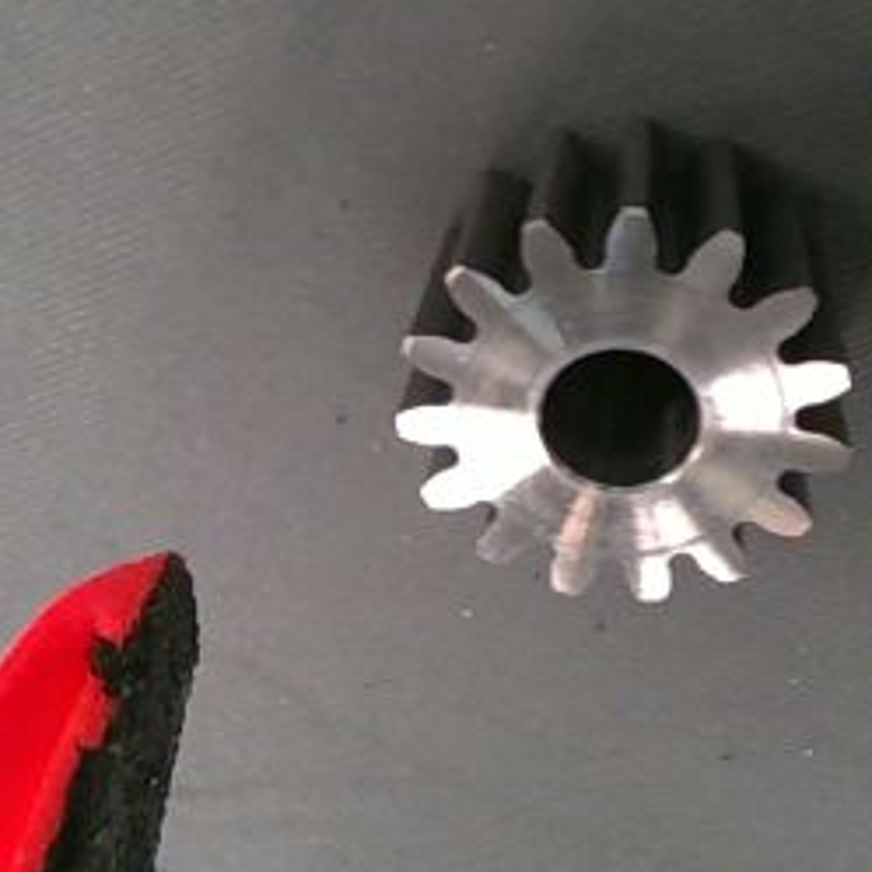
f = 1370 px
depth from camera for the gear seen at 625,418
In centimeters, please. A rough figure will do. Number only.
13
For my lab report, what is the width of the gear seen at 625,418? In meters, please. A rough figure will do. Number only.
0.04
